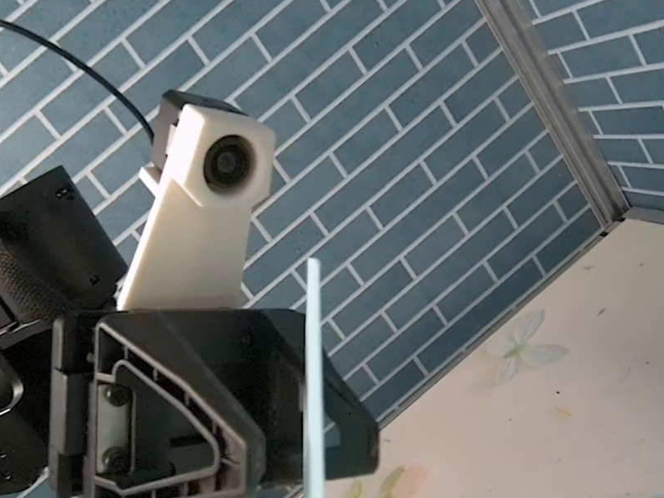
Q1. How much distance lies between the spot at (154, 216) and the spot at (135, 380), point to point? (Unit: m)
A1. about 0.063 meters

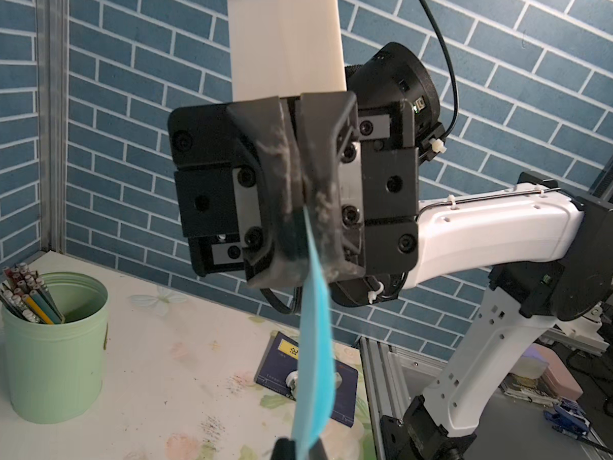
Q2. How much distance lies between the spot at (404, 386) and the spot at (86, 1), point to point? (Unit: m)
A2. about 0.874 meters

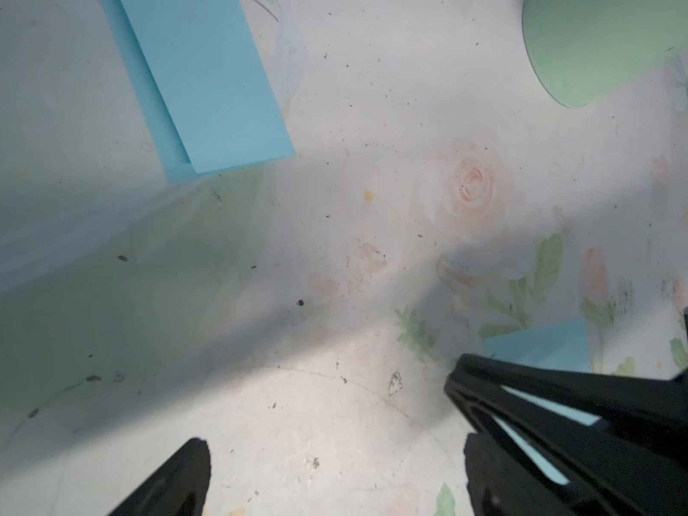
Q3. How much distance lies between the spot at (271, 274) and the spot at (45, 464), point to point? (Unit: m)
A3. about 0.112 meters

